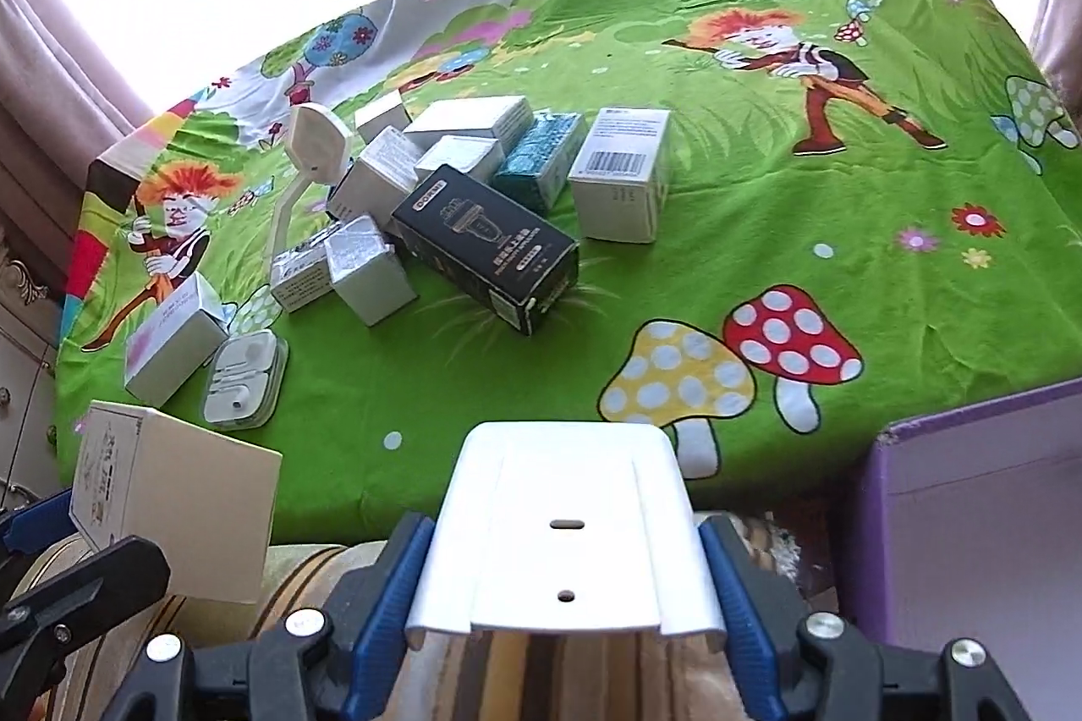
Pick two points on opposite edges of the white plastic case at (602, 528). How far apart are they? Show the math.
Real size ≈ 5.6 cm
Edge pixels: (436, 527), (694, 529)
Size in the image = √((694 − 436)² + (529 − 527)²) = 258 px
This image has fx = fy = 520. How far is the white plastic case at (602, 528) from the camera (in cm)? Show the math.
Depth = focal length × real size / size in the image = 520 × 5.6 / 258 = 11.3 cm
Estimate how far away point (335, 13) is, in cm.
56.3
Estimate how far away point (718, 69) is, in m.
0.334
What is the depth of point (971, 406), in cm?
16.4
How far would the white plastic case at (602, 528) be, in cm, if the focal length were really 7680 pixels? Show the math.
Depth = focal length × real size / size in the image = 7680 × 5.6 / 258 = 166.7 cm
